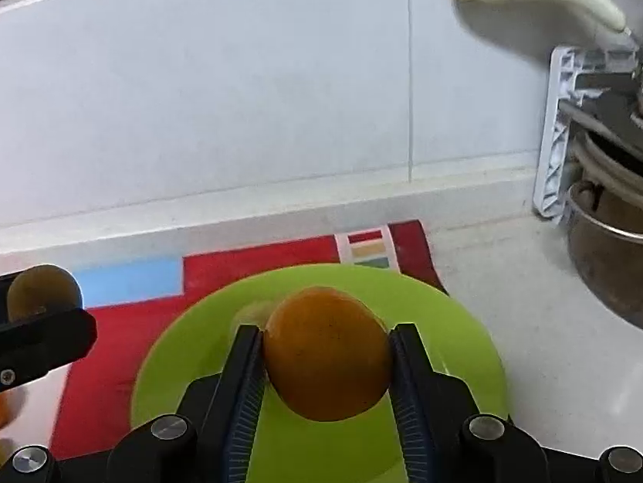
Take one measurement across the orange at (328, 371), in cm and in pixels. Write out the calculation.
Physical size ≈ 3.2 cm
Opposite edges: (320, 287), (333, 421)
Apparent size = √((333 - 320)² + (421 - 287)²) = 135 px
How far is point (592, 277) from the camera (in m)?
0.325
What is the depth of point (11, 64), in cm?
29.9
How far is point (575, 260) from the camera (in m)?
0.357
